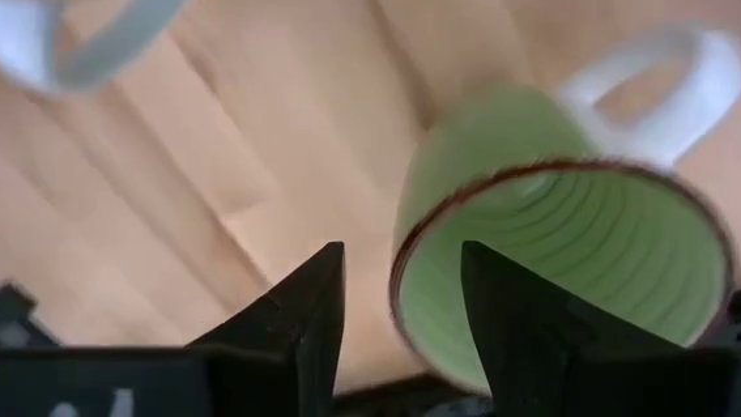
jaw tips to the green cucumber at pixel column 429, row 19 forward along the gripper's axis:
no green cucumber in this image
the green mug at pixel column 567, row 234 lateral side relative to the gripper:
right
